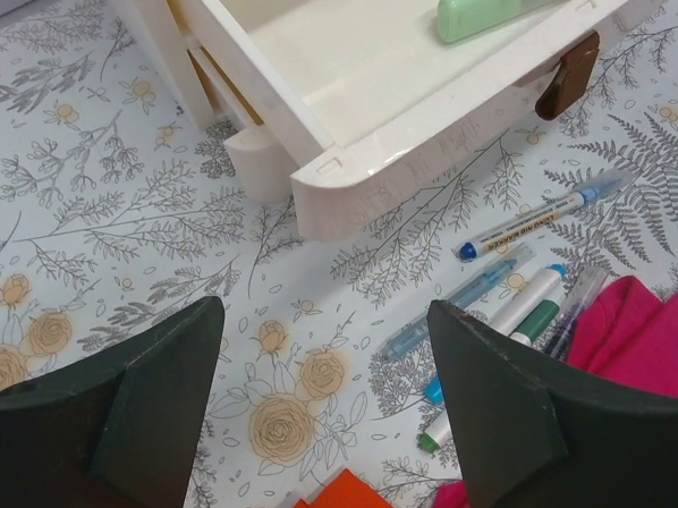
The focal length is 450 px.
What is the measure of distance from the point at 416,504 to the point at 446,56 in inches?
10.05

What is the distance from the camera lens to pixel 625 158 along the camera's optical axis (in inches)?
12.79

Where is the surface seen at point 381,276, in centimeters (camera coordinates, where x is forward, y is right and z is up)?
(29.6, 2.8, -1.5)

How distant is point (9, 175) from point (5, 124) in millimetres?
42

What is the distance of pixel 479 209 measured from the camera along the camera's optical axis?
311 mm

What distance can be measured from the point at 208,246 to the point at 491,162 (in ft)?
0.681

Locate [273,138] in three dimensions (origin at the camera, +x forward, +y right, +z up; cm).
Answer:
(23.5, -3.5, 6.1)

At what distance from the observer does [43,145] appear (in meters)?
0.313

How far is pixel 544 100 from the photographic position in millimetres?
210

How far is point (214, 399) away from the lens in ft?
0.893

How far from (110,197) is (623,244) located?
0.356 m

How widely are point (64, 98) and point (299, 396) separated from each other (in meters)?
0.277

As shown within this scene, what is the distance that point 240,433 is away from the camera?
0.268 metres

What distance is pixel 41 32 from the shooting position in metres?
0.338

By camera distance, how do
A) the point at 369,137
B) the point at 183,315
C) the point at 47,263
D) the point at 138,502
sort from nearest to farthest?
the point at 138,502 < the point at 183,315 < the point at 369,137 < the point at 47,263

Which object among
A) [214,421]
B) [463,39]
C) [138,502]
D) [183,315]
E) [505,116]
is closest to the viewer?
[138,502]

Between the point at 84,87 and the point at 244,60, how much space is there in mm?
222

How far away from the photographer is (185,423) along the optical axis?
113 mm

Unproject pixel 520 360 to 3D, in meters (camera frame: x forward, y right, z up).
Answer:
(0.093, 0.038, -0.022)

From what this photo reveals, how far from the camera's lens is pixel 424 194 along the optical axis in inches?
12.29

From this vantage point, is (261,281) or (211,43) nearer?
(211,43)

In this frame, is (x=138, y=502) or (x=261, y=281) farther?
(x=261, y=281)

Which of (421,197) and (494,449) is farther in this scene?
(421,197)
